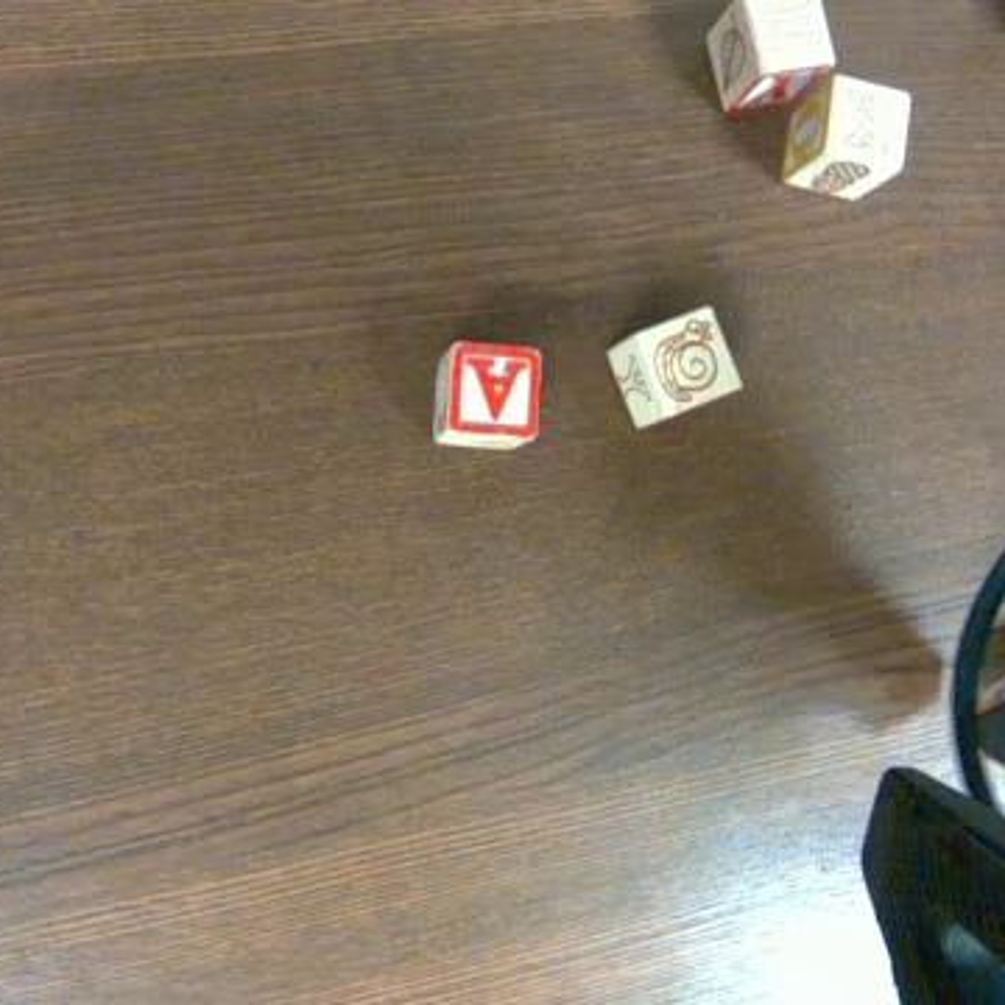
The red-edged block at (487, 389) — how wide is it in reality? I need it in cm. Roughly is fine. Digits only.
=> 3
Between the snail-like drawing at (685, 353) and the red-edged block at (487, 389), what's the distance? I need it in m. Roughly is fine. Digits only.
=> 0.07
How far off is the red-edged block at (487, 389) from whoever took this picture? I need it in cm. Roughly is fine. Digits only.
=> 29
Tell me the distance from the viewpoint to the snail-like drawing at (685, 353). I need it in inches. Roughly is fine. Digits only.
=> 12
